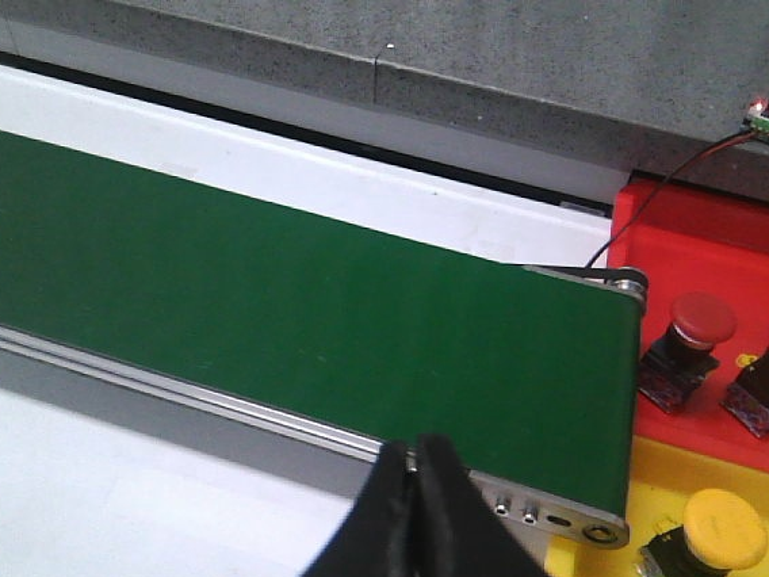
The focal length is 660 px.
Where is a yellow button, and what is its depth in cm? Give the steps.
Position in the image: (724, 528)
Edge pixels: (684, 529), (764, 529)
Size in the image = 764 - 684 = 80 px
True size ≈ 3.6 cm
Distance = focal length · true size / size in the image = 660 · 3.6 / 80 = 29.7 cm
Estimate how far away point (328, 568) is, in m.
0.075
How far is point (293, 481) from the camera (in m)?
0.388
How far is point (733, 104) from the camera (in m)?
0.526
